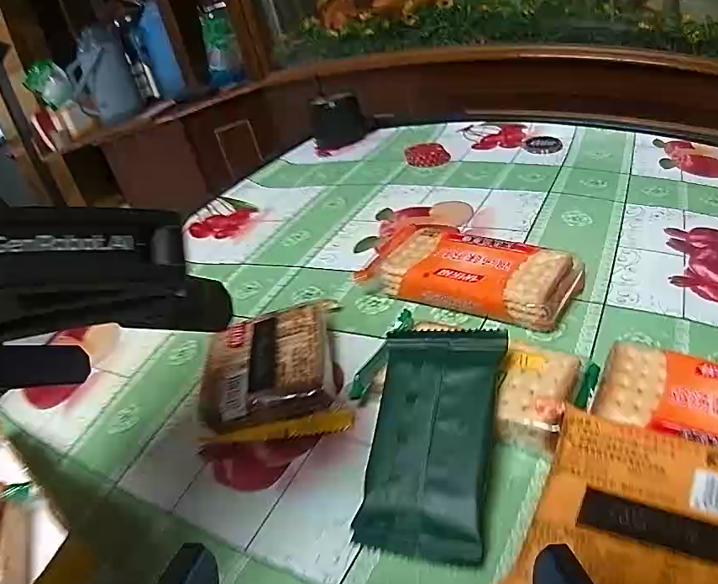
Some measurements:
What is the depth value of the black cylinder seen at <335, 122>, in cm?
I'd say 55.2cm.
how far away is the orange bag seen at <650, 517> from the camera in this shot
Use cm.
13.1cm from the camera.
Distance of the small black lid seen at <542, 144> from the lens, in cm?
Depth: 45.5cm.
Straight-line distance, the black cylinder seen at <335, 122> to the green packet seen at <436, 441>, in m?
Around 0.445m, point to point.
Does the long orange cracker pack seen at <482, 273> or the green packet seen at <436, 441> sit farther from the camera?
The long orange cracker pack is the farther one.
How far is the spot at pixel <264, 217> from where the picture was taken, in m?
About 0.454m from the camera.
